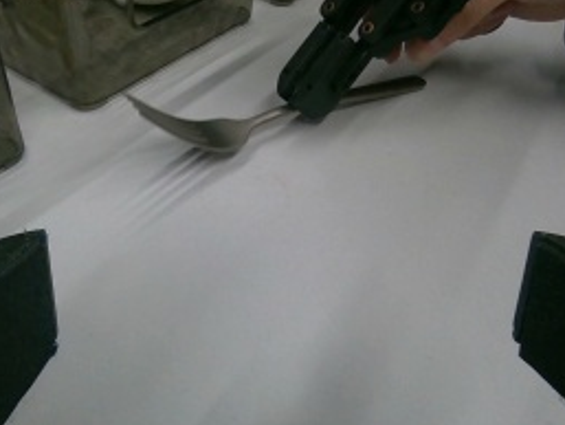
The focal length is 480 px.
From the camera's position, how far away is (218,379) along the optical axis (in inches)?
6.02

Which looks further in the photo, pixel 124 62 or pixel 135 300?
pixel 124 62

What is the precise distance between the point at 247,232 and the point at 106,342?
0.232ft

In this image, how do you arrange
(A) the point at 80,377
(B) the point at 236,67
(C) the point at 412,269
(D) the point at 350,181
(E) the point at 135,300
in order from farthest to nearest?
(B) the point at 236,67, (D) the point at 350,181, (C) the point at 412,269, (E) the point at 135,300, (A) the point at 80,377

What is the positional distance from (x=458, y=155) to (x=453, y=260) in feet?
0.241

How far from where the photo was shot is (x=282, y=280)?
184 mm

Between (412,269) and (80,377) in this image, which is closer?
(80,377)

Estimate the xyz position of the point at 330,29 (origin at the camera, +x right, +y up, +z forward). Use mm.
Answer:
(23, 89, 235)

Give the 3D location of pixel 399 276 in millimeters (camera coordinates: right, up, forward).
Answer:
(46, -26, 195)

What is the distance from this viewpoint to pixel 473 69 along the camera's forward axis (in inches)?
12.73

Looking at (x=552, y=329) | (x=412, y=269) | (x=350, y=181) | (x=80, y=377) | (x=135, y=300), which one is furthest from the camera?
(x=350, y=181)

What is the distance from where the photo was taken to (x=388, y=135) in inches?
10.18

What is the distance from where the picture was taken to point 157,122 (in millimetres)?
215

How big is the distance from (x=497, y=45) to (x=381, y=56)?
0.548 feet

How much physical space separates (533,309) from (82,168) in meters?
0.183

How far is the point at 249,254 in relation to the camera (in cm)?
18.9

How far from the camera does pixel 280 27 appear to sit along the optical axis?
1.053 feet

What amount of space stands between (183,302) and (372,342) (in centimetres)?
6.9

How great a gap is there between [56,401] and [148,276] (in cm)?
5.3

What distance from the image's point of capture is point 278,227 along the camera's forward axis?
0.201 metres

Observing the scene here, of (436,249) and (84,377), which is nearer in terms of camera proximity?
(84,377)

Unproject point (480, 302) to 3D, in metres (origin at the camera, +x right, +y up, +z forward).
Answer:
(0.077, -0.036, 0.194)

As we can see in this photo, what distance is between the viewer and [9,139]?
0.191 m
